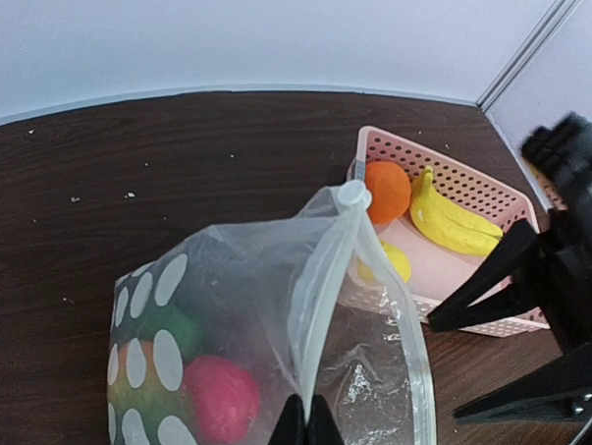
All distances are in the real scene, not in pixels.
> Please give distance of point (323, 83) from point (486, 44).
roughly 37.3 centimetres
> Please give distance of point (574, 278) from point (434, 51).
roughly 57.7 centimetres
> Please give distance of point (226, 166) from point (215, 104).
roughly 12.1 centimetres
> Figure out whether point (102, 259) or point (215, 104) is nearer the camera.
That would be point (102, 259).
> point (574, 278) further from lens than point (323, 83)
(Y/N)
N.
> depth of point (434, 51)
Maybe 54.4 centimetres.
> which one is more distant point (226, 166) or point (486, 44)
Farther: point (486, 44)
